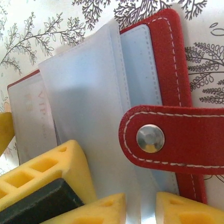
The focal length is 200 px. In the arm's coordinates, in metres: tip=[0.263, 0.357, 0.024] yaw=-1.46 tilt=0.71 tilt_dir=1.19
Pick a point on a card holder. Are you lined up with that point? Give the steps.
Card holder: pixel (184, 140)
Going straight down, the gripper lands at: (145, 198)
Error right in the image: about 0.024 m
Error up in the image: about 0.033 m
Image right, in the arm's axes = (cos(yaw), sin(yaw)) = (cos(-1.46), sin(-1.46)) = (0.111, -0.994)
Image up, in the arm's axes = (-sin(yaw), cos(yaw)) = (0.994, 0.111)
Move = error right * image right + error up * image up = 0.024 * (0.111, -0.994) + 0.033 * (0.994, 0.111) = (0.035, -0.020) m
New position = tip + move = (0.263, 0.357) + (0.035, -0.020) = (0.298, 0.337) m
Distance to move = sqrt(0.035^2 + (-0.020)^2) = 0.040 m
Lined up (within 0.02 m)? 0.040 >= 0.02, so no
